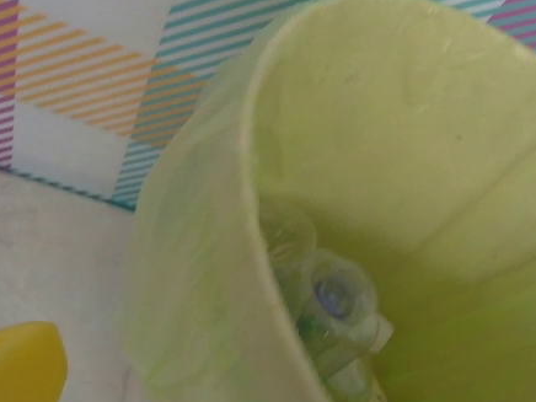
lateral gap to the yellow-green bag @ x=469, y=176	right 108mm
measured depth of the yellow-green bag @ x=469, y=176	312mm
